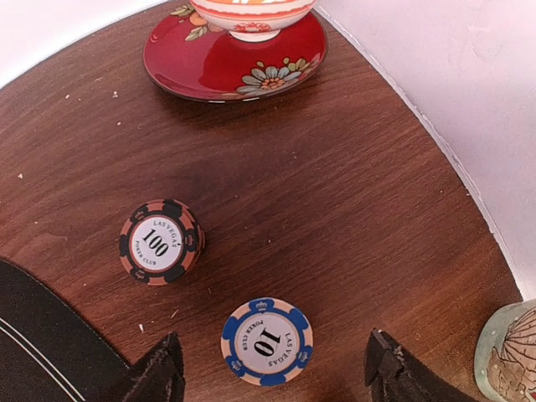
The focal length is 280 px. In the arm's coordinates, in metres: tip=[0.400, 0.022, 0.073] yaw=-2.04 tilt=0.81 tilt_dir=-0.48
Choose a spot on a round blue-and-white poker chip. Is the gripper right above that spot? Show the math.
Round blue-and-white poker chip: at (266, 337)
Going straight down, the gripper lands at: (275, 344)
Error right in the picture: about -0.004 m
Error up in the picture: about 0.004 m
Picture right, in the arm's axes = (cos(yaw), sin(yaw)) = (cos(-2.04), sin(-2.04)) = (-0.452, -0.892)
Picture up, in the arm's axes = (-sin(yaw), cos(yaw)) = (0.892, -0.452)
Move = error right * picture right + error up * picture up = -0.004 * (-0.452, -0.892) + 0.004 * (0.892, -0.452) = (0.005, 0.002) m
Target = tip + move = (0.400, 0.022) + (0.005, 0.002) = (0.405, 0.024) m
Distance to move = sqrt(0.005^2 + 0.002^2) = 0.005 m
Lined up (within 0.02 m)? 0.005 < 0.02, so yes
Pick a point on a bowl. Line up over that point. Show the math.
Bowl: at (249, 20)
Going straight down, the gripper lands at: (275, 344)
Error right in the picture: about -0.015 m
Error up in the picture: about 0.196 m
Picture right, in the arm's axes = (cos(yaw), sin(yaw)) = (cos(-2.04), sin(-2.04)) = (-0.452, -0.892)
Picture up, in the arm's axes = (-sin(yaw), cos(yaw)) = (0.892, -0.452)
Move = error right * picture right + error up * picture up = -0.015 * (-0.452, -0.892) + 0.196 * (0.892, -0.452) = (0.182, -0.075) m
Target = tip + move = (0.400, 0.022) + (0.182, -0.075) = (0.582, -0.053) m
Distance to move = sqrt(0.182^2 + (-0.075)^2) = 0.197 m
Lined up before the move (within 0.02 m)? 0.197 >= 0.02, so no
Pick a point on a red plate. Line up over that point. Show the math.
Red plate: at (193, 58)
Going straight down, the gripper lands at: (275, 344)
Error right in the picture: about -0.066 m
Error up in the picture: about 0.208 m
Picture right, in the arm's axes = (cos(yaw), sin(yaw)) = (cos(-2.04), sin(-2.04)) = (-0.452, -0.892)
Picture up, in the arm's axes = (-sin(yaw), cos(yaw)) = (0.892, -0.452)
Move = error right * picture right + error up * picture up = -0.066 * (-0.452, -0.892) + 0.208 * (0.892, -0.452) = (0.215, -0.035) m
Target = tip + move = (0.400, 0.022) + (0.215, -0.035) = (0.615, -0.013) m
Distance to move = sqrt(0.215^2 + (-0.035)^2) = 0.218 m
Lined up before the move (within 0.02 m)? 0.218 >= 0.02, so no
